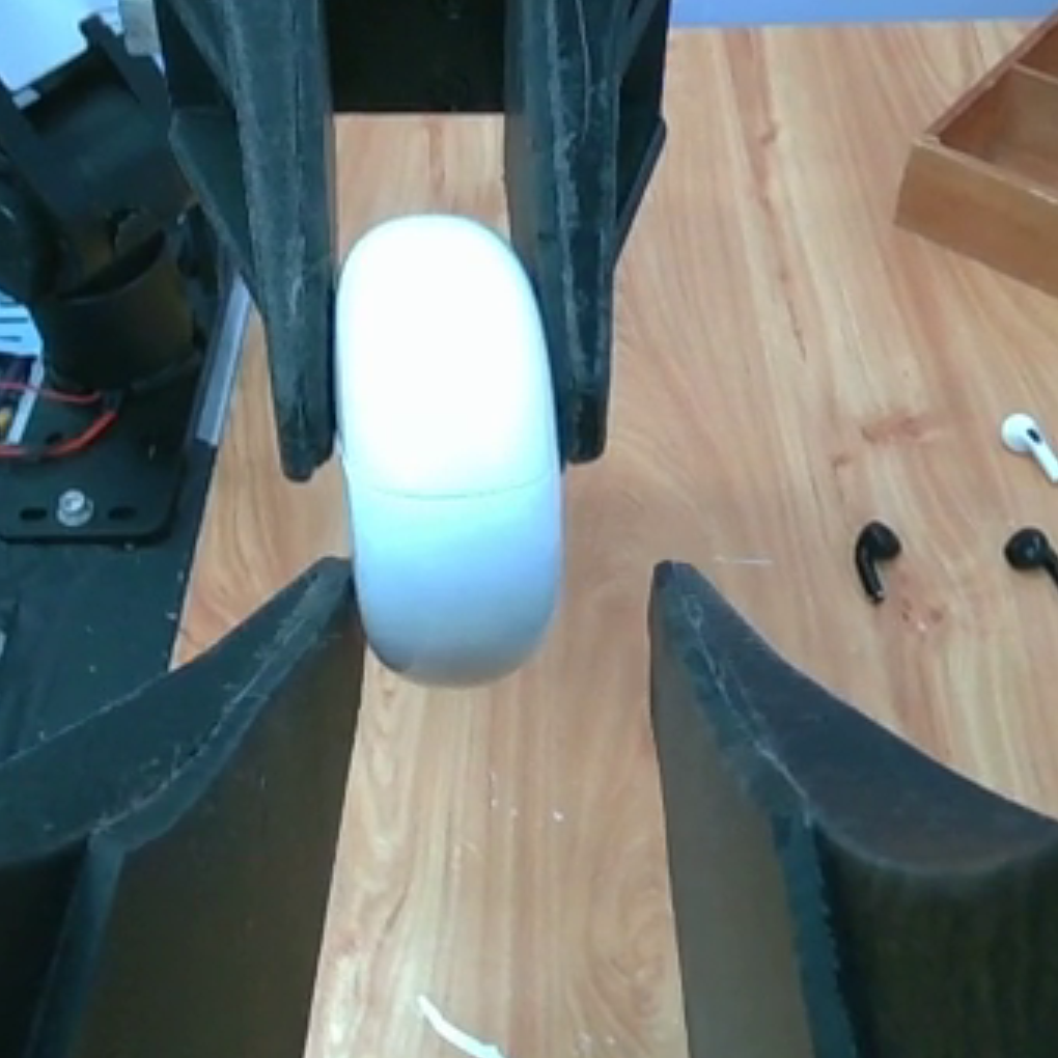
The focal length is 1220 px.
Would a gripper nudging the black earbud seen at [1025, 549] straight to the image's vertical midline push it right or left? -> Left.
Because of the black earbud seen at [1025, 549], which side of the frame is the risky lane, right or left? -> Right.
